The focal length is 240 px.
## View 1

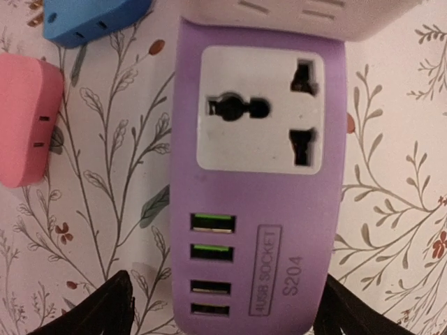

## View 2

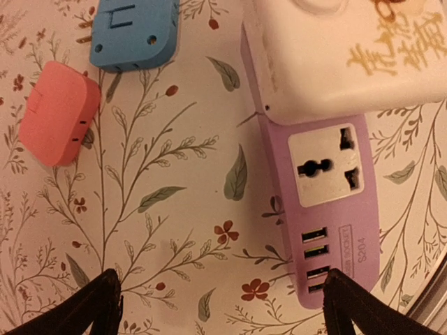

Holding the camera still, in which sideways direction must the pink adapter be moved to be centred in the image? right
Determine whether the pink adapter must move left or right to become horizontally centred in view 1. right
